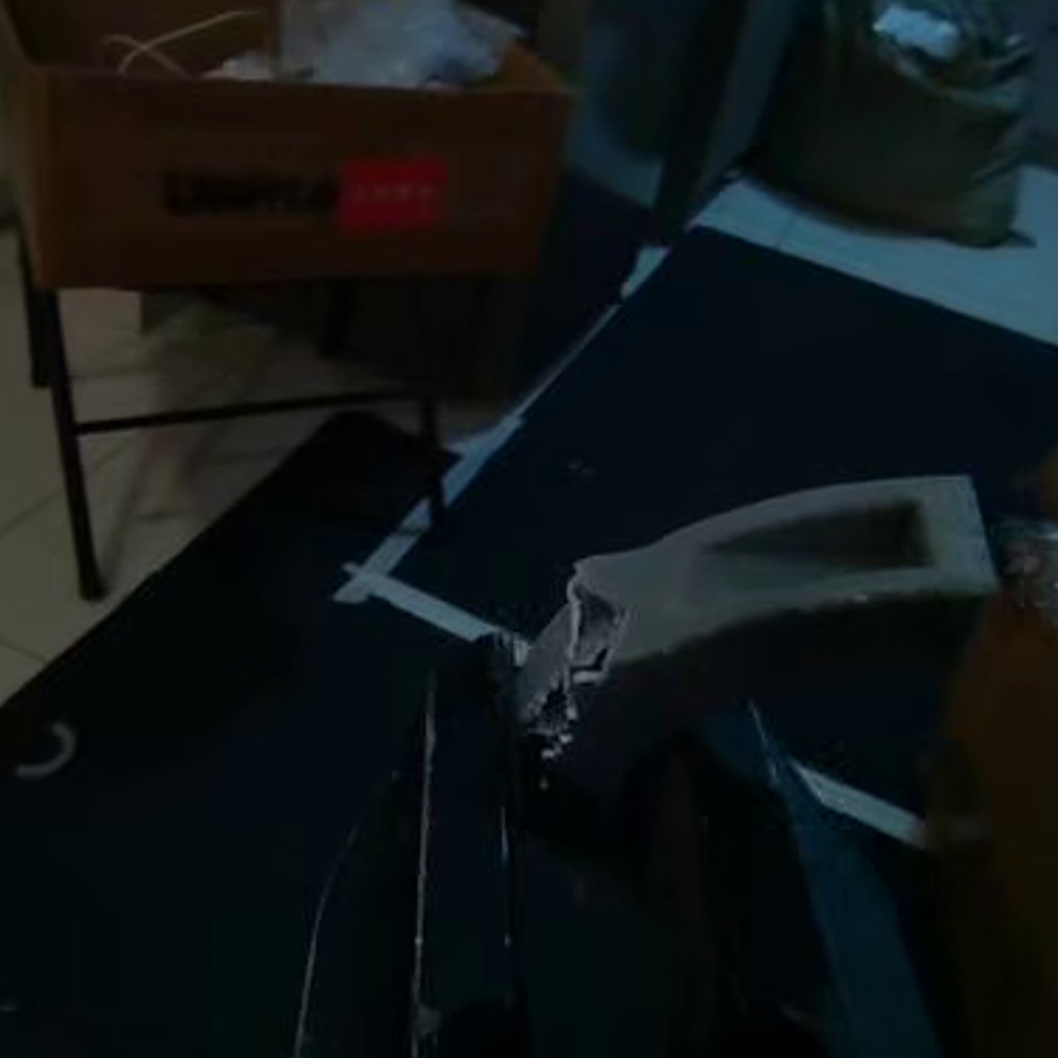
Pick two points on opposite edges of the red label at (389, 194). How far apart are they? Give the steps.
Actual size ≈ 9.1 cm
Opposite edges: (339, 194), (447, 194)
Apparent size = 447 − 339 = 108 px
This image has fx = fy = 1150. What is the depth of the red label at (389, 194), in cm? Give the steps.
Distance = focal length × actual size / apparent size = 1150 × 9.1 / 108 = 96.9 cm
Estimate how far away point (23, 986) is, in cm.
84.7
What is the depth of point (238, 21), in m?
1.09
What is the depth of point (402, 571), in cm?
126.3
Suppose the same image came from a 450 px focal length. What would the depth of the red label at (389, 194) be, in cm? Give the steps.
Distance = focal length × actual size / apparent size = 450 × 9.1 / 108 = 37.9 cm
